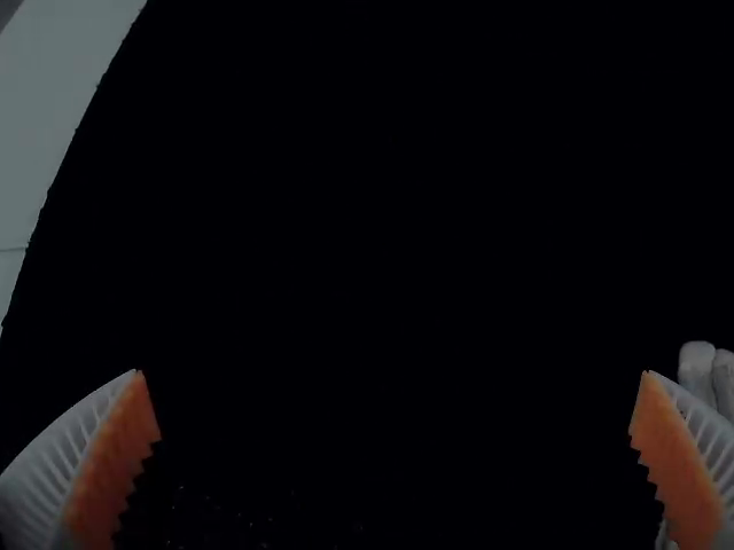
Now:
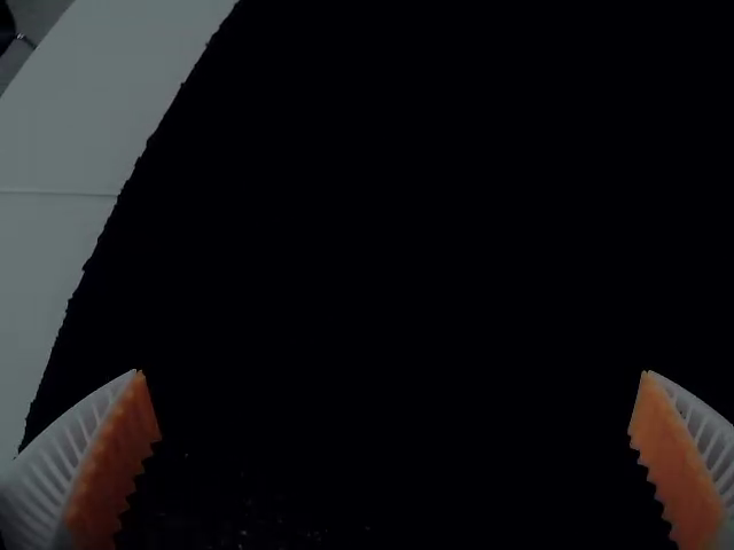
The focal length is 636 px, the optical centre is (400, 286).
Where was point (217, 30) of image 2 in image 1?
[107, 69]
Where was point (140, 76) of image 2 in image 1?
[42, 124]
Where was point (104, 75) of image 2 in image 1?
[12, 127]
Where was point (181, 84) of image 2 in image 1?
[76, 128]
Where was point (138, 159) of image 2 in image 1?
[41, 210]
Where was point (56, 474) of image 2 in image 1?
on the gripper
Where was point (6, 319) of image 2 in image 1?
out of view
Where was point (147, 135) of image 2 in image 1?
[50, 184]
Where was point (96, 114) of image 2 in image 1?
[6, 168]
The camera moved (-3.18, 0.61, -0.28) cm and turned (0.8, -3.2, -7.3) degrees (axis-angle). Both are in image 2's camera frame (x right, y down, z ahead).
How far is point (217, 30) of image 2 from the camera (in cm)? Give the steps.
Match in image 1: (107, 69)
Lens distortion: too large to triangulate
Estimated depth ~ 34.1 cm
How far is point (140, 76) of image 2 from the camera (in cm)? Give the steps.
Match in image 1: (42, 124)
Lens distortion: too large to triangulate
Estimated depth ~ 34.3 cm
